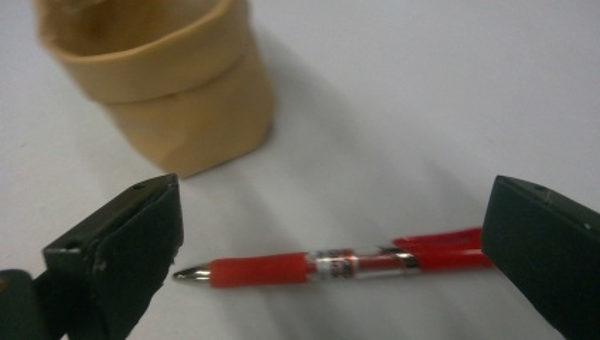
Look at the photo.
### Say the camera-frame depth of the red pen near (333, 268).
Estimated at 121mm.

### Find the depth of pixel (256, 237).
Approximately 138mm.

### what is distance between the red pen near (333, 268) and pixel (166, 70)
I'd say 91mm.

